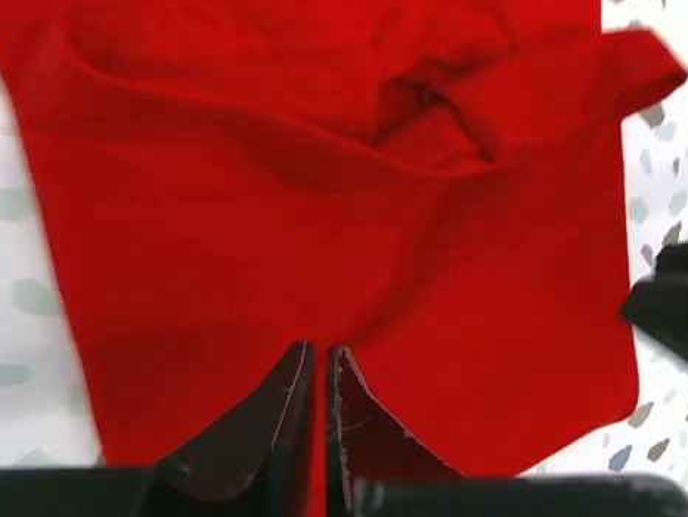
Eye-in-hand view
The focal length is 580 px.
Tell me the distance between the surface at 250,262 and the surface at 451,223. -> 0.081 meters
Tell me the distance between the surface at 6,361 and the surface at 68,327. -> 0.020 meters
Tell me the distance between the surface at 208,272 and the surface at 145,278. -> 0.019 meters
What is the distance between the camera and the surface at 250,262? -> 0.190 meters
Work out which of the surface at 68,327 and the surface at 451,223 is closer to the camera. -> The surface at 68,327
Estimate the camera's range to the surface at 208,272. -> 0.184 meters
Distance from camera to the surface at 6,361: does it exceed 0.1 meters? -> Yes
